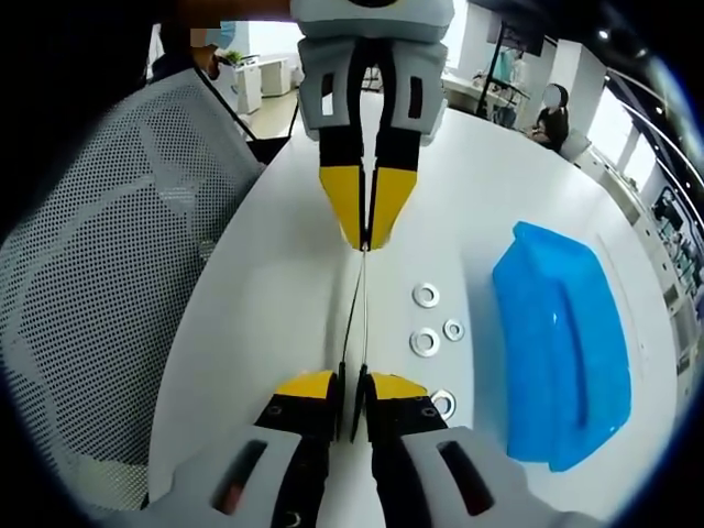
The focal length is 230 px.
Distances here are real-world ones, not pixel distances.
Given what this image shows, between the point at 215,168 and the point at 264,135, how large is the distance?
2.196 meters

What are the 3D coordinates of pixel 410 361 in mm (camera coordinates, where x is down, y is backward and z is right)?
(56, -129, 34)

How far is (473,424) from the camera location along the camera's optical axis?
4.12 inches

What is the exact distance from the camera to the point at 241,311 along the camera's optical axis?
13.9 centimetres

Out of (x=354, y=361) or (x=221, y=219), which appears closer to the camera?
(x=354, y=361)

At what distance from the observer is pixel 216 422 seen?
94mm

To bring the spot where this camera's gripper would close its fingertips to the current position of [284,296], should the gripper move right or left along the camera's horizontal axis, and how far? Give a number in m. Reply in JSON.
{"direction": "left", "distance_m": 0.050}

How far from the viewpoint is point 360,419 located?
107 mm

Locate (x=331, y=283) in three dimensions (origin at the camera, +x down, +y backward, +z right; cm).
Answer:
(1.0, -15.7, -1.6)

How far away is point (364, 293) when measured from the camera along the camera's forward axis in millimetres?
154

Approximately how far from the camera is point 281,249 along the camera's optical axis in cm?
17.1

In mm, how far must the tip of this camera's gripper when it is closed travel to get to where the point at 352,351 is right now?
15

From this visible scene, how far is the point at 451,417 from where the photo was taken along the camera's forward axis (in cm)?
10.8

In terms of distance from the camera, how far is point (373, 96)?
0.494m

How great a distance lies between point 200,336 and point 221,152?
0.586 feet

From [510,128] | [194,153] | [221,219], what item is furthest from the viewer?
[510,128]

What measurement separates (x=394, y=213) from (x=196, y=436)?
0.566 feet

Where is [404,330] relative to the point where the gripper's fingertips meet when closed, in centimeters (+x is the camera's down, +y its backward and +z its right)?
(-2.3, -1.6, 2.7)

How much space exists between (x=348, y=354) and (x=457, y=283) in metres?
0.097

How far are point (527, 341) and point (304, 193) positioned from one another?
222mm

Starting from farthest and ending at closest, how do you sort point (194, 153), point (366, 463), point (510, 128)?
point (510, 128), point (194, 153), point (366, 463)

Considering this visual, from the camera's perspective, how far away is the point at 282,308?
143mm

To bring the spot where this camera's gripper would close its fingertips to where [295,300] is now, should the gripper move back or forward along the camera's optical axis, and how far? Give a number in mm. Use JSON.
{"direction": "forward", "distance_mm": 22}

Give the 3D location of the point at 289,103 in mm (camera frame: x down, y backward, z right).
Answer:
(-2335, -2602, -915)

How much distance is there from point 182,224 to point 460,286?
0.237 meters

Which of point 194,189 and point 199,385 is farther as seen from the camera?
point 194,189

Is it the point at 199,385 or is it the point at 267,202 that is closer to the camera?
the point at 199,385
